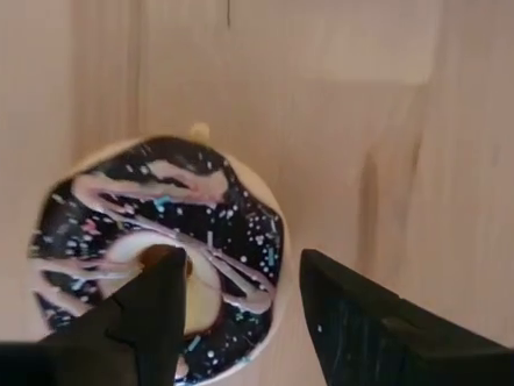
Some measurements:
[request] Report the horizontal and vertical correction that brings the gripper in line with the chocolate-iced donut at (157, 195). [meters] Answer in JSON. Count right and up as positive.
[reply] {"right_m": -0.026, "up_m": 0.022}
